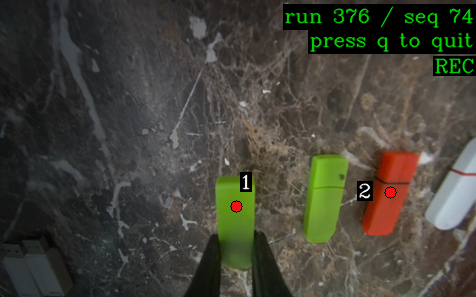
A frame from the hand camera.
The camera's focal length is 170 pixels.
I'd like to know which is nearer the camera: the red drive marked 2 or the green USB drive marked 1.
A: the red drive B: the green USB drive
B
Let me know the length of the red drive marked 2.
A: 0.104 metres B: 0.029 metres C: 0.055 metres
C
